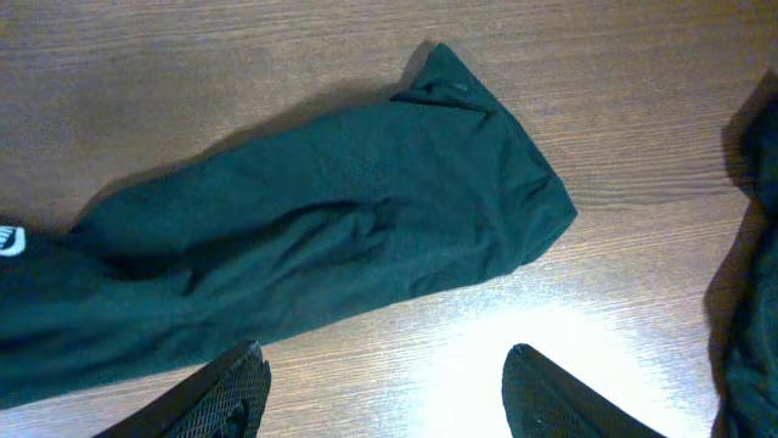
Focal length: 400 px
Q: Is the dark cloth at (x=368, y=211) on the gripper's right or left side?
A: Left.
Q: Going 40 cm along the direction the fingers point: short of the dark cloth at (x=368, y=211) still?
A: No.
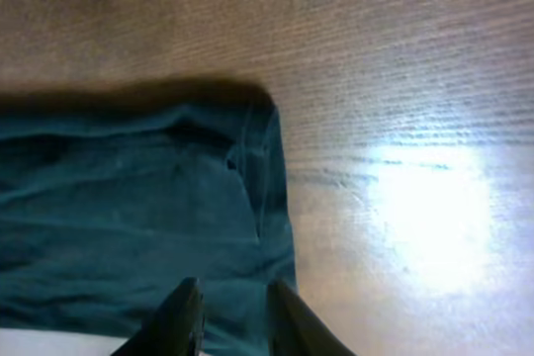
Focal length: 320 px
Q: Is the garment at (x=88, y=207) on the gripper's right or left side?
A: Left.
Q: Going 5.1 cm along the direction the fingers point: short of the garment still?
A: Yes.
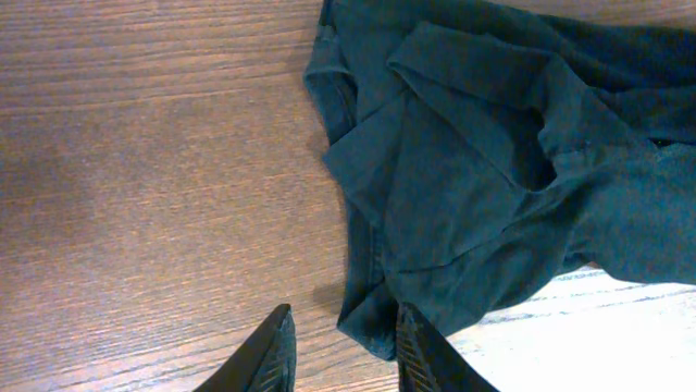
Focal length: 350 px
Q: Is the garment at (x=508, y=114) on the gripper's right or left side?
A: Right.
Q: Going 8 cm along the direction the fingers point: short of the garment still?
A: Yes.
